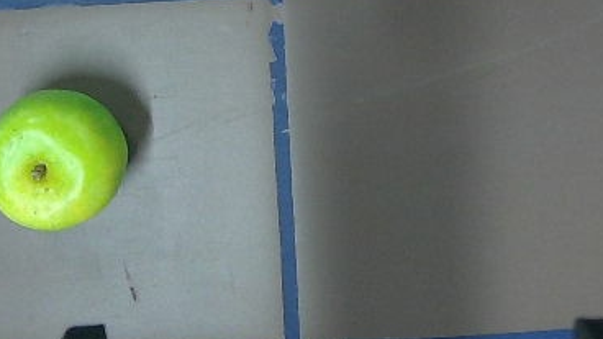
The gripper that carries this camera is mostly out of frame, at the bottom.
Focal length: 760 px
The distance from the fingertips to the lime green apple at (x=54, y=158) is 11.6 in.
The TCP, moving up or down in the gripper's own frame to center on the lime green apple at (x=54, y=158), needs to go 0.9 in down.
